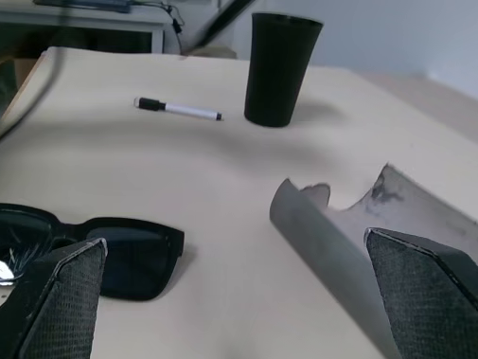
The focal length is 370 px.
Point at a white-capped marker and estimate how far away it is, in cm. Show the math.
Position in the image: (178, 110)
Edge pixels: (134, 102), (222, 116)
Size in the image = √((222 - 134)² + (116 - 102)²) = 89 px
Physical size ≈ 11.3 cm
Depth = focal length × physical size / size in the image = 370 × 11.3 / 89 = 47.0 cm
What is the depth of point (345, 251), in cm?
22.7
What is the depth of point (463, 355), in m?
0.065
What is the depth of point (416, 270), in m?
0.078
